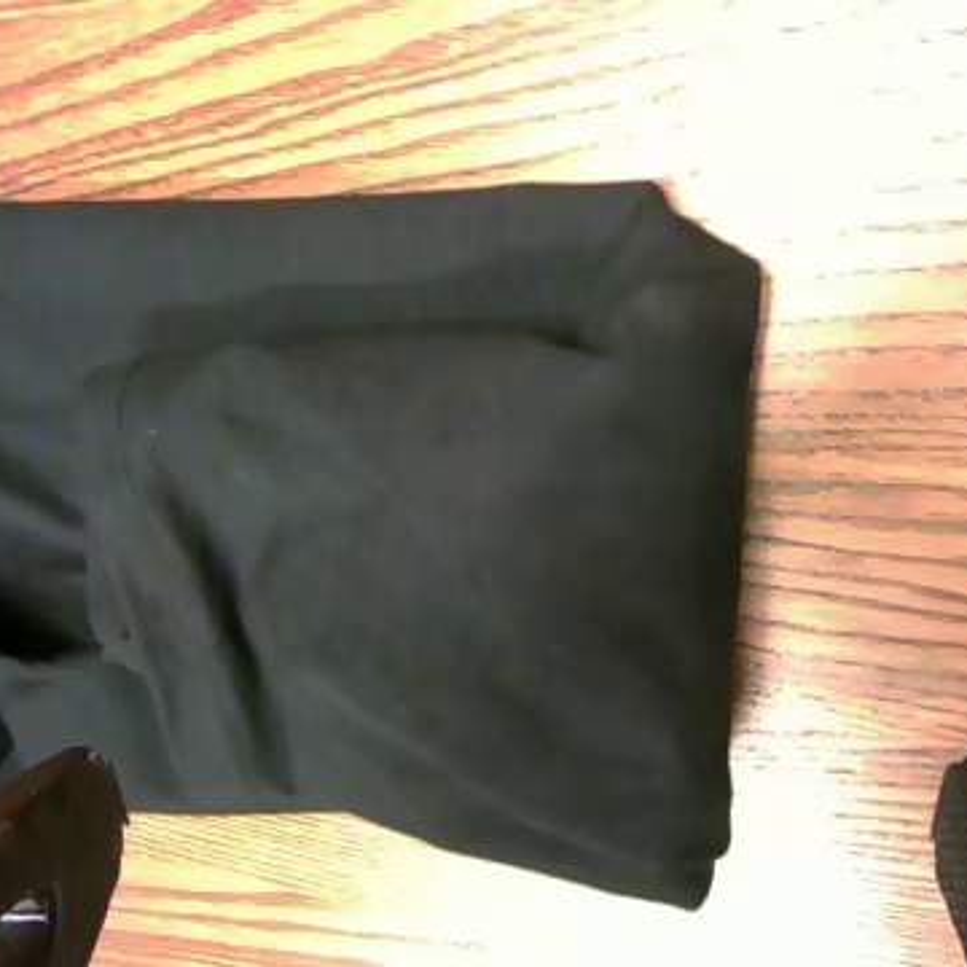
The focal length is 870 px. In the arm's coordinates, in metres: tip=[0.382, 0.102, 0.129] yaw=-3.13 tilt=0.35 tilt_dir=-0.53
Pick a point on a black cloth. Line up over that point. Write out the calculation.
Black cloth: pixel (216, 487)
Where the gripper would land: (686, 501)
Offset right in the image ≈ -0.135 m
Offset up in the image ≈ -0.008 m
Image right, in the arm's axes = (cos(yaw), sin(yaw)) = (cos(-3.13), sin(-3.13)) = (-1.000, -0.012)
Image up, in the arm's axes = (-sin(yaw), cos(yaw)) = (0.012, -1.000)
Move = offset right · image right + offset up · image up = -0.135 · (-1.000, -0.012) + (-0.008) · (0.012, -1.000) = (0.135, 0.010) m
Goal = tip + move = (0.382, 0.102) + (0.135, 0.010) = (0.517, 0.112) m
Distance to move = √(0.135² + 0.010²) = 0.135 m
Lined up before moving (within 0.02 m)? 0.135 ≥ 0.02, so no
